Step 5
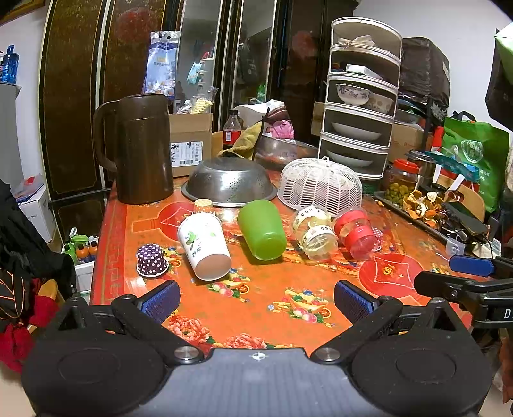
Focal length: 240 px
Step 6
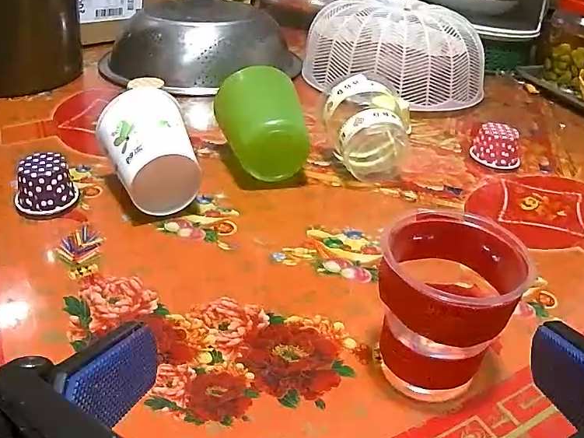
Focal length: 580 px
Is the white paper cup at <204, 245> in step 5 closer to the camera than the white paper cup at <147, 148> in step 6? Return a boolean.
True
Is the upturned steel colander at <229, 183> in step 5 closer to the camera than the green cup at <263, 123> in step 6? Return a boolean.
False
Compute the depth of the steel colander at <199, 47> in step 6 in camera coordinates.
Approximately 24 in
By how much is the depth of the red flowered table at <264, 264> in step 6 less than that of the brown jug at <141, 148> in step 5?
4 in
